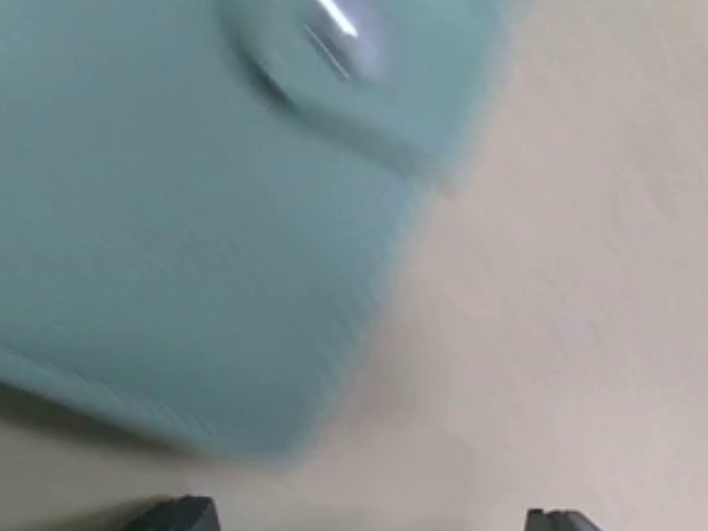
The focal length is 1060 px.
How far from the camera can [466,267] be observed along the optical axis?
171 mm

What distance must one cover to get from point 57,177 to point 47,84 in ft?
0.034

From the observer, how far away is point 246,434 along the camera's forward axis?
147 mm

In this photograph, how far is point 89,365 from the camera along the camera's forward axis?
0.132m

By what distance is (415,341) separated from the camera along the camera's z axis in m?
0.169

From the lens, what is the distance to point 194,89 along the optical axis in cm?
13.3

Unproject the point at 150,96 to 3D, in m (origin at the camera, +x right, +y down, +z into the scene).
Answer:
(-0.024, -0.020, 0.131)

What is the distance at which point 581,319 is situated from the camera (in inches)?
7.40

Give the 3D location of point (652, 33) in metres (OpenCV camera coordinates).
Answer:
(0.052, -0.040, 0.184)

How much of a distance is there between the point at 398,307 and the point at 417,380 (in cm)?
1.3

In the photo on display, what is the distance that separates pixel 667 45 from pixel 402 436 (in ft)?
0.273

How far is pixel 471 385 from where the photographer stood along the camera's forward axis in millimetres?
176

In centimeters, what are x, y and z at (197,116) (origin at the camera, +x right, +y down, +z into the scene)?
(-1.9, -1.8, 13.4)

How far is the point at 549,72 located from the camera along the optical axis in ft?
0.568

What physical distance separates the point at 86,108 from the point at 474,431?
0.286 ft

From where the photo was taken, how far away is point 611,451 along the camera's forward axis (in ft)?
0.651
